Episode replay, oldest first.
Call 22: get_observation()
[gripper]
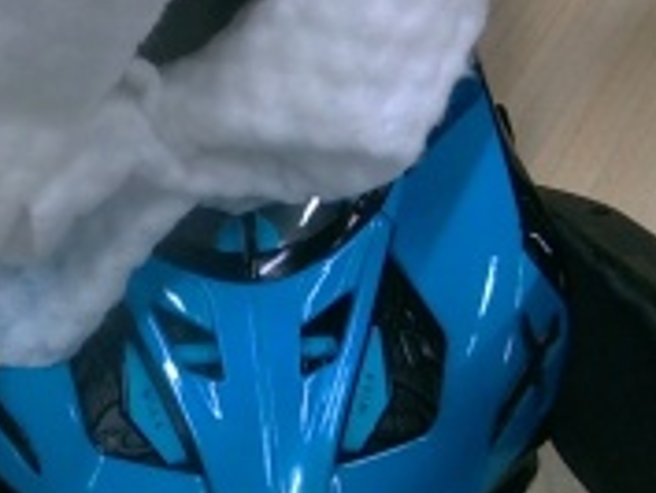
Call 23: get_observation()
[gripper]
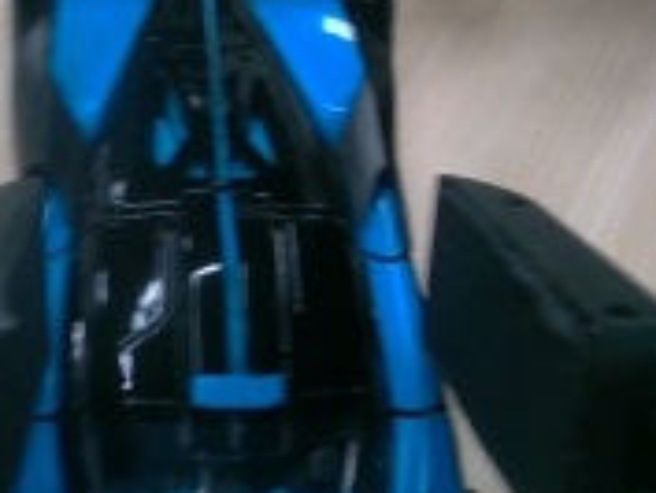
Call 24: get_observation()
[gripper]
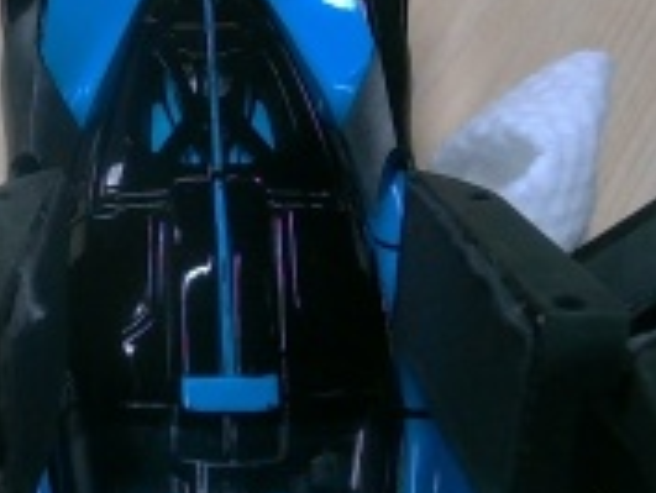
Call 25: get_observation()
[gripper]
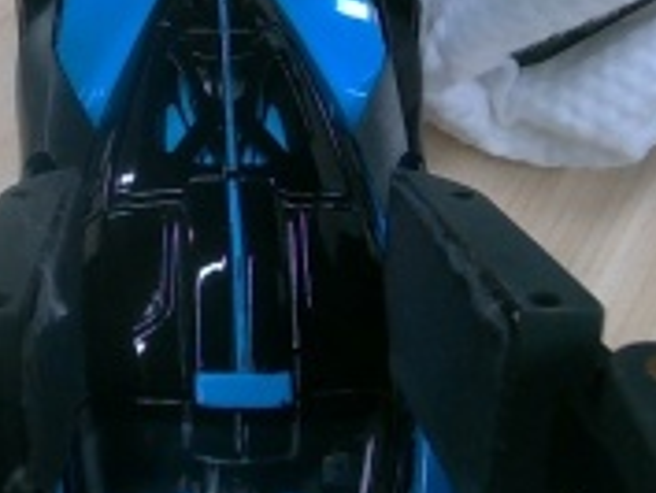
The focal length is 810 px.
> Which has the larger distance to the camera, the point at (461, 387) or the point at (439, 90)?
The point at (439, 90)
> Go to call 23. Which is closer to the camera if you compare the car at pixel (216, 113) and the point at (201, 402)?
The point at (201, 402)
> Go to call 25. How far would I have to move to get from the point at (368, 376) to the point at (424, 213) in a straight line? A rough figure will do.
2 centimetres
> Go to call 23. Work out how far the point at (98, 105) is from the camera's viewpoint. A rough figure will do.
12 centimetres
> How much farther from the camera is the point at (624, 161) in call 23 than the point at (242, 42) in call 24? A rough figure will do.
6 centimetres
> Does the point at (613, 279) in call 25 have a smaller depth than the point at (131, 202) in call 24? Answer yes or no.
No
